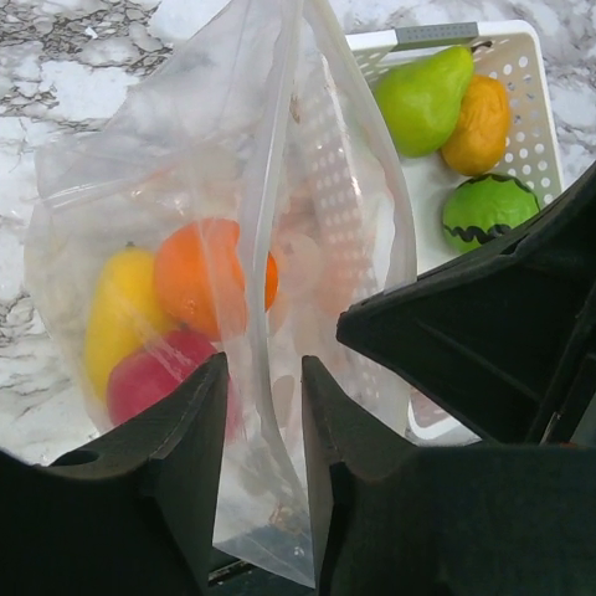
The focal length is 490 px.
In the frame, which way do you look from the white basket @ <507, 46> to find the yellow fruit @ <473, 149>: down or up?
down
Horizontally speaking, does the white basket @ <507, 46> need to move left or right to be in the middle of the image?
left
For lining up with the yellow fruit @ <473, 149>, which lateral direction is correct for the gripper?
right
fingertips short of the white basket @ <507, 46> after moving the gripper 10 inches forward? Write 1 for yes and 0 for no.
1
